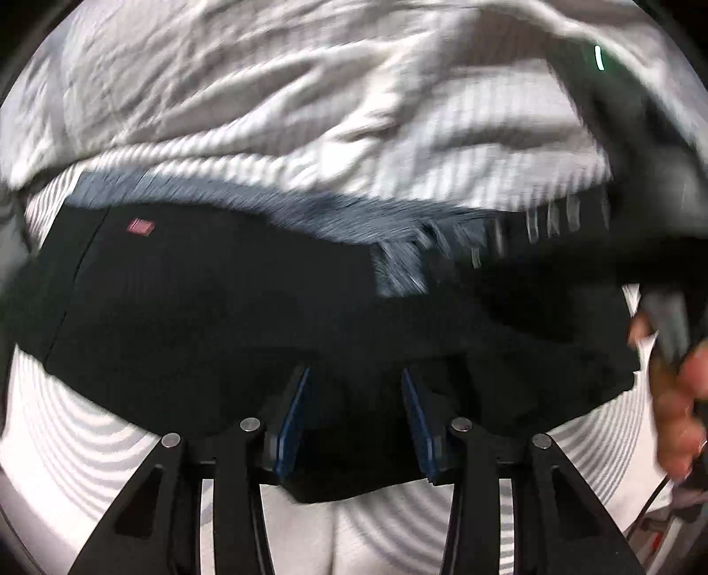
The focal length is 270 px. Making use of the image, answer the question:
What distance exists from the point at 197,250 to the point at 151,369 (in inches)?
3.27

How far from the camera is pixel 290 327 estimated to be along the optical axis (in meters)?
0.148

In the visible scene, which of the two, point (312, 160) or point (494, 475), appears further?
point (312, 160)

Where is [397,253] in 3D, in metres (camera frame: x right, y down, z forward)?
(0.029, -0.030, 0.179)

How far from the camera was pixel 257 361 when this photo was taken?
0.137 metres

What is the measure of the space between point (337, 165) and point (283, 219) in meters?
0.063

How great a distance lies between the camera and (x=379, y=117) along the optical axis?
0.172 m

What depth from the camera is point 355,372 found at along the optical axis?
0.471ft

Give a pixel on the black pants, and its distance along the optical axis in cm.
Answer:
(213, 310), 14.4 cm

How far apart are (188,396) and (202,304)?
0.056 metres

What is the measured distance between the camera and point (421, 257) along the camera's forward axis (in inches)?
7.05

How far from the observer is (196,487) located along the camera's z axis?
0.060 metres

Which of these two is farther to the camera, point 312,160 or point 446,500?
point 312,160

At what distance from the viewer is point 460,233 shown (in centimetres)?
19.1

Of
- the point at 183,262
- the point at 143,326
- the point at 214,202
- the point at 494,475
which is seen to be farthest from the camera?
the point at 214,202

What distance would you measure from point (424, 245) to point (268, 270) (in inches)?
4.21

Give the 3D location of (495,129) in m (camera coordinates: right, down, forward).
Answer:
(0.113, -0.135, 0.164)

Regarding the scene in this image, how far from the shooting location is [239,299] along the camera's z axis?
0.494 ft
